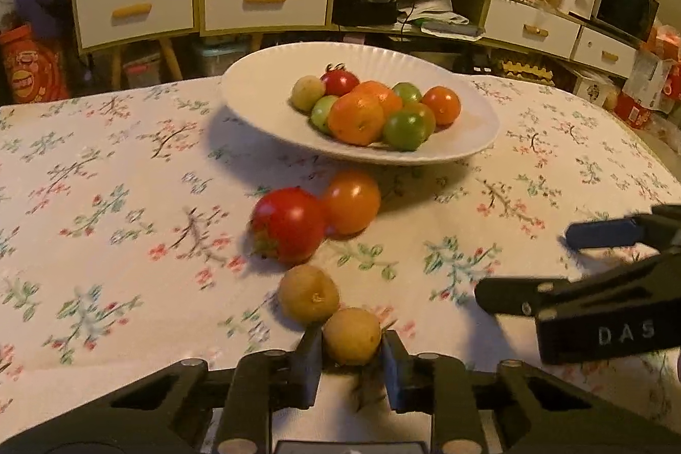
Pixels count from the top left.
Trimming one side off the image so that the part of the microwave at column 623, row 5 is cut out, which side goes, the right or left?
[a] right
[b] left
[a] right

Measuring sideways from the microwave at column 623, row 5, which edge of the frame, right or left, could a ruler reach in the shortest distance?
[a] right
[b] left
[a] right

